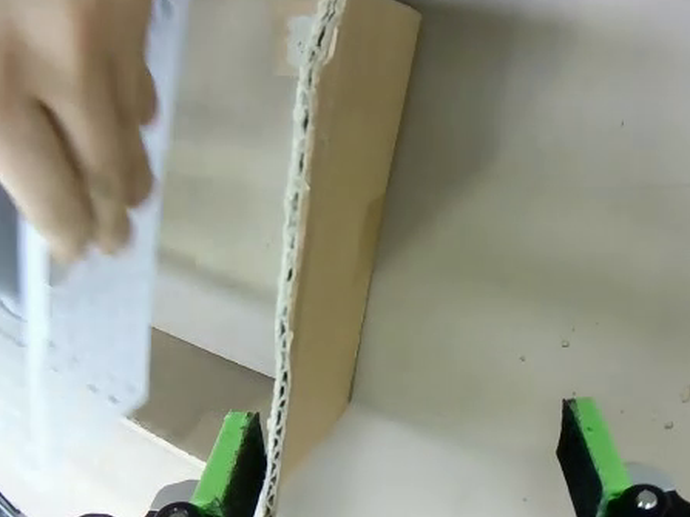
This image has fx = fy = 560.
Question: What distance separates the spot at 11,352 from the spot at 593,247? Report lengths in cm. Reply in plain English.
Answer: Approximately 38.6 centimetres.

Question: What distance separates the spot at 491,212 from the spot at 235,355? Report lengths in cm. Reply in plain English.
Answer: Approximately 20.5 centimetres.

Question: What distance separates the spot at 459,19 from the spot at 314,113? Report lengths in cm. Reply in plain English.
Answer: Approximately 12.1 centimetres.

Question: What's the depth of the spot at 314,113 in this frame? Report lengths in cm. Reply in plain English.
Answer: Its depth is about 19.5 centimetres.

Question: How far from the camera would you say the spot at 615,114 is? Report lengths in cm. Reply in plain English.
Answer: 24.4 centimetres.

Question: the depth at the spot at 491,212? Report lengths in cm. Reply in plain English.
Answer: Roughly 28.4 centimetres.

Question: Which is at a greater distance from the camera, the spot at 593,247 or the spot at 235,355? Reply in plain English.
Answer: The spot at 235,355, it's more distant.

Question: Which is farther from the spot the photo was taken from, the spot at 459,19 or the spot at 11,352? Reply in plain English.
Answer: The spot at 11,352, I'd say.

